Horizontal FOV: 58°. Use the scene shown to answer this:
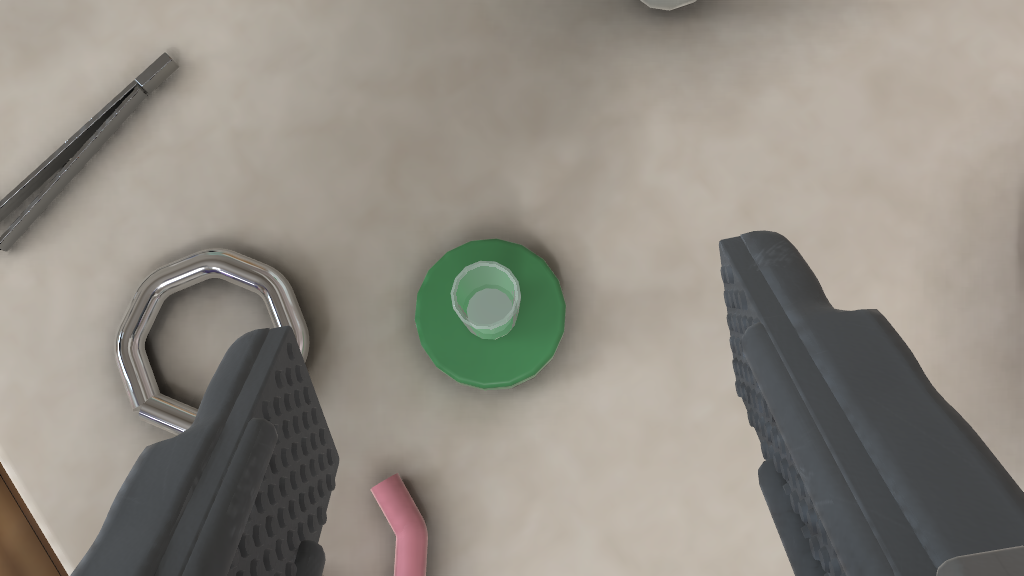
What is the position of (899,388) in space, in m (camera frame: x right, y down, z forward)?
(0.042, 0.011, 0.100)

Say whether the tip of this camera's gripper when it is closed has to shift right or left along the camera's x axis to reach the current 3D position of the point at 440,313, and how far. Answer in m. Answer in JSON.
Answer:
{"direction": "left", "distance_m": 0.024}

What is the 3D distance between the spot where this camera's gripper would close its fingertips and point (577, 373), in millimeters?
153

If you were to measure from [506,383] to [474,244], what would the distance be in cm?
4.6

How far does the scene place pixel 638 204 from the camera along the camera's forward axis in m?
0.313

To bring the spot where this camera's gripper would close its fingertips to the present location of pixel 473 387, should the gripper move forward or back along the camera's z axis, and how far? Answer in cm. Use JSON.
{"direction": "forward", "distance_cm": 14.9}

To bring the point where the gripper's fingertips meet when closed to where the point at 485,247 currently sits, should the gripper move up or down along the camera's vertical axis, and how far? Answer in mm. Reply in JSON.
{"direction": "up", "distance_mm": 24}

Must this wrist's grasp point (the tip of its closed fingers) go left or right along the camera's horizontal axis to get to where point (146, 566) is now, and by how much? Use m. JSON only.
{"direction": "left", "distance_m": 0.041}

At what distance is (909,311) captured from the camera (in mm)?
306

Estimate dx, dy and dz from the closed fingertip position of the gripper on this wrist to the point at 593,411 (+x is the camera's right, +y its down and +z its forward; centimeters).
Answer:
(2.6, 2.9, 14.9)

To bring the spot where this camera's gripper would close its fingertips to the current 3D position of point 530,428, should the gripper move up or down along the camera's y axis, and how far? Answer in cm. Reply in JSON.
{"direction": "down", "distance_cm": 3.5}

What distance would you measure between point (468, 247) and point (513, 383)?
0.152 feet

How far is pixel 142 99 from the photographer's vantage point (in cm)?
32.0

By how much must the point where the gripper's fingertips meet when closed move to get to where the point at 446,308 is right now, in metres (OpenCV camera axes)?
(-0.022, -0.005, 0.143)

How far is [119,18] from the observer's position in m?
0.327

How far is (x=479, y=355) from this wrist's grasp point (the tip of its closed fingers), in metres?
0.141

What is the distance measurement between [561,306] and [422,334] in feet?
0.149

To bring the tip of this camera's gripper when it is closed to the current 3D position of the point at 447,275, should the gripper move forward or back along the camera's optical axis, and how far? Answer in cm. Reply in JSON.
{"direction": "forward", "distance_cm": 14.5}

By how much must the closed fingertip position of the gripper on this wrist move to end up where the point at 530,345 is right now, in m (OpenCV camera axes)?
(0.005, 0.007, 0.141)

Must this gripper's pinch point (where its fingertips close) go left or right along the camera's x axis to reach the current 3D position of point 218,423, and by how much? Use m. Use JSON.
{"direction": "left", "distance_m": 0.041}
